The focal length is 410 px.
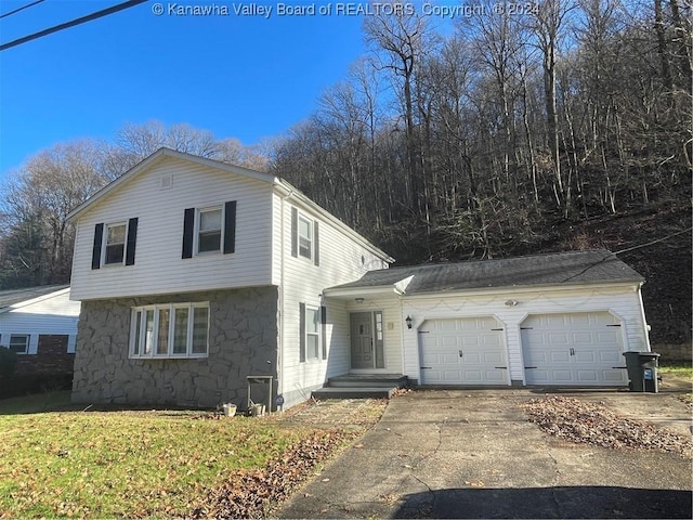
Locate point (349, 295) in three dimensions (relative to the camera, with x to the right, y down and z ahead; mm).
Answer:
(83, 1077, 12555)

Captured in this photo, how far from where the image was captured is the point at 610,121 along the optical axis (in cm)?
2450

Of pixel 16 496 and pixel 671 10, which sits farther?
pixel 671 10

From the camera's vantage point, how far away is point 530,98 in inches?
1043

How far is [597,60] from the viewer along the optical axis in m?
22.3

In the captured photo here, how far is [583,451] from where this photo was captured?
214 inches

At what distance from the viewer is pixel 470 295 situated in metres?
11.8

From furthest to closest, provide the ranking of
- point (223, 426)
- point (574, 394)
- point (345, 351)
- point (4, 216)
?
point (4, 216), point (345, 351), point (574, 394), point (223, 426)

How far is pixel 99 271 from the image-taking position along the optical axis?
11930 millimetres

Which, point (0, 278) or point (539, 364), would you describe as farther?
point (0, 278)

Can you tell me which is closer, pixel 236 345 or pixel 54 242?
pixel 236 345

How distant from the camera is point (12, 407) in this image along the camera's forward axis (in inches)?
463

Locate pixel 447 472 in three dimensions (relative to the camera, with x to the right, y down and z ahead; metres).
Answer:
(1.19, 2.51, 4.83)

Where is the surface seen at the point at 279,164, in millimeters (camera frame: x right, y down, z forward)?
(-4993, -7185, 30766)

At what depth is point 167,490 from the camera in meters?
4.54

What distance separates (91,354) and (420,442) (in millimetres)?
10213

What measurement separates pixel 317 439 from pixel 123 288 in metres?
7.80

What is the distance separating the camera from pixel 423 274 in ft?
48.4

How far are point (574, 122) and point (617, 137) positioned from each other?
127 inches

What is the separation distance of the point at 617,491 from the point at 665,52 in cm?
1826

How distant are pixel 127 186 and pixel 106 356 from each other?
16.2 feet

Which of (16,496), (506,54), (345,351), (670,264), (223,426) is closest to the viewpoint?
(16,496)

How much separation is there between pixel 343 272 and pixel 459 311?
175 inches
